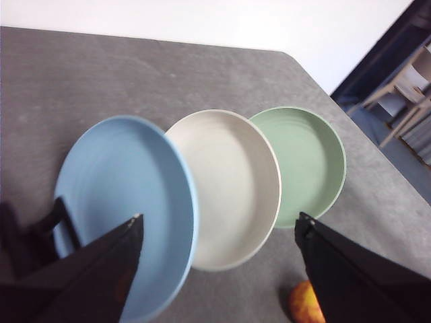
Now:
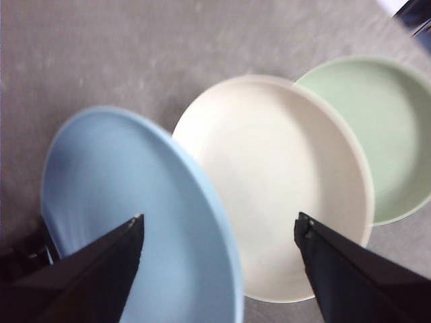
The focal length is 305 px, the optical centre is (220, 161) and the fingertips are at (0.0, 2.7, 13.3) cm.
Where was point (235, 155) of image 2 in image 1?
[198, 167]
